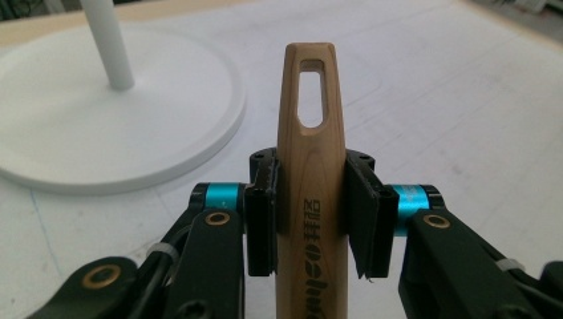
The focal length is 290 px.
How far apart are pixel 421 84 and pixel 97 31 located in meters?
0.319

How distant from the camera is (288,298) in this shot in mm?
82

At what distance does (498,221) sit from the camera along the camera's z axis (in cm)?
21.9

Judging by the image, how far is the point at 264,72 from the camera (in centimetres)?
30.1

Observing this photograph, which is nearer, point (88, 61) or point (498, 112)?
point (88, 61)

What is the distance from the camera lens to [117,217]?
0.590 ft

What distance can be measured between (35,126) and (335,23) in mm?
360

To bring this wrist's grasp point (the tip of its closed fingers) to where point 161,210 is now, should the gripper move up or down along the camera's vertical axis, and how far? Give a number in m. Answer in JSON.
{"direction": "down", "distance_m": 0.027}

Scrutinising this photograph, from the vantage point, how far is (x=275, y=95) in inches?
11.00

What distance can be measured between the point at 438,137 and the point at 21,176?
0.328 metres

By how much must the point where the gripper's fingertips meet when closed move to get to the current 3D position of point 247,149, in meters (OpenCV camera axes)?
(-0.037, -0.014, 0.118)

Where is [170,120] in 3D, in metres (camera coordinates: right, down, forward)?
(-0.086, -0.030, 0.225)

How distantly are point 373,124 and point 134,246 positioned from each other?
219 mm

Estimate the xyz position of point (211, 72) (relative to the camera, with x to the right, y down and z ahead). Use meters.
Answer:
(-0.065, -0.081, 0.272)

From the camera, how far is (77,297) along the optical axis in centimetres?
4.8

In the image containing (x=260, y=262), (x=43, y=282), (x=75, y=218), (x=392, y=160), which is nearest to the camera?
(x=260, y=262)

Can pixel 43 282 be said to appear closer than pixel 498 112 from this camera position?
Yes

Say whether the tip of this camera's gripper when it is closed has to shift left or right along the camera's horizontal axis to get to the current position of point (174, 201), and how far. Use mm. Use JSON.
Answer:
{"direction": "left", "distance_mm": 82}

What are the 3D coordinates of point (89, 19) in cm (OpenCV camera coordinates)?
(-13.1, -9.5, 19.5)

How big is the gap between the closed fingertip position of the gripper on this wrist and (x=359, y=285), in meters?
0.100

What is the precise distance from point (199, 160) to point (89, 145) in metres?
0.075

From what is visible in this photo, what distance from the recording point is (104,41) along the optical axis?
20.7 centimetres

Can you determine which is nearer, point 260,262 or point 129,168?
point 260,262

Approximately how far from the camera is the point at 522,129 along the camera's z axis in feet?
0.985

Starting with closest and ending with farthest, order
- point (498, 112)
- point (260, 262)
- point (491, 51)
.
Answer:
point (260, 262) → point (498, 112) → point (491, 51)

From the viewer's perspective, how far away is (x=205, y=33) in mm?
335

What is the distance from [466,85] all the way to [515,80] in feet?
0.280
